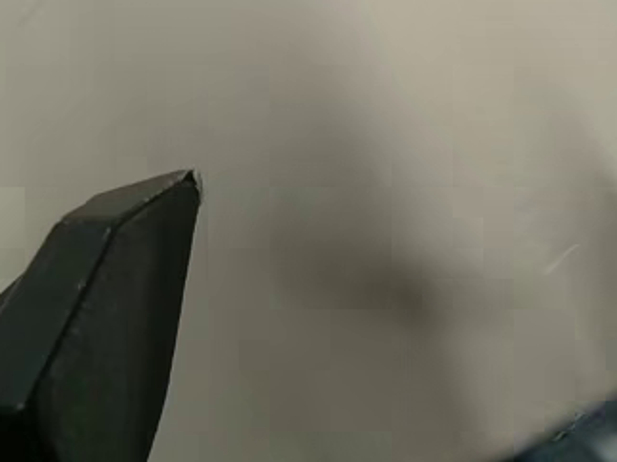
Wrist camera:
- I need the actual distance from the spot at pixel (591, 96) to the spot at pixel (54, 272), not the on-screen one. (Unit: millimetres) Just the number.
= 94
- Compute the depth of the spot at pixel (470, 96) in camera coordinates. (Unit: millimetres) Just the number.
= 125
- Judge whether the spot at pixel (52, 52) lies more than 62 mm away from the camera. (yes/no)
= yes
